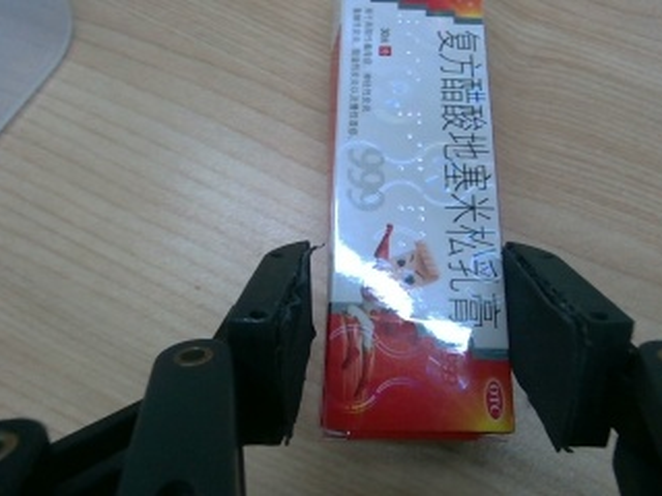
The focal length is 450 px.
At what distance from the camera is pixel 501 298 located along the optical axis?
0.087 metres

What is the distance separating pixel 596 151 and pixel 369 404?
0.110 m

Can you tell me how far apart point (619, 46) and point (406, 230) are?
12.0cm

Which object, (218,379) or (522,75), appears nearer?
(218,379)

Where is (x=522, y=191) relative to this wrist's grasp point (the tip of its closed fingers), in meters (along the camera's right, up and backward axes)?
(0.040, 0.024, -0.021)

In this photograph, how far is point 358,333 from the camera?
8.6 centimetres

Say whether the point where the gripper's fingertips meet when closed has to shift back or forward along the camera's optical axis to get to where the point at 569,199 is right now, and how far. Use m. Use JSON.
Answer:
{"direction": "forward", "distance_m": 0.020}

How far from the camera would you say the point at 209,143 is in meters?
0.141

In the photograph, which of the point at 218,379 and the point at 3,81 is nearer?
the point at 218,379

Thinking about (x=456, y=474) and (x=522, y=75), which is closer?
(x=456, y=474)

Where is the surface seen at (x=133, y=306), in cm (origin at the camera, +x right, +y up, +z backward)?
(-5.3, -1.6, -12.7)

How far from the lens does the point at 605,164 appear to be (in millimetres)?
134

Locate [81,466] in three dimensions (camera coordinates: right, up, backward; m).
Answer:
(-0.033, -0.029, -0.063)

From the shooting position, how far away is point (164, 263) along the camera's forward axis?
0.427 ft

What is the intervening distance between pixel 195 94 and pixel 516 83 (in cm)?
10.4

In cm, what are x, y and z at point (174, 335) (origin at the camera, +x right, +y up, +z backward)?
(-4.1, -2.4, -12.4)

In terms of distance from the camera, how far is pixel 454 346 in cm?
8.5

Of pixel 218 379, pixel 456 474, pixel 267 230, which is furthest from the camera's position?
pixel 267 230

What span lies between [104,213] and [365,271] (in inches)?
3.44

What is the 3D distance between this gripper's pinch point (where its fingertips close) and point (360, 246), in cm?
2.5

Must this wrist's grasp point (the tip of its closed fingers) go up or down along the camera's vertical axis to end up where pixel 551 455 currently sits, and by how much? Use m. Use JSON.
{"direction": "down", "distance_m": 0.047}

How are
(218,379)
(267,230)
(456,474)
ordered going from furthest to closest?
(267,230)
(456,474)
(218,379)

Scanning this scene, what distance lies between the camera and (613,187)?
5.17 inches

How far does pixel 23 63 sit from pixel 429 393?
6.36 inches

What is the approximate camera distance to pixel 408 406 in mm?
82

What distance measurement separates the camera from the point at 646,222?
12.7cm

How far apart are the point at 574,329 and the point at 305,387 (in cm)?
6.2
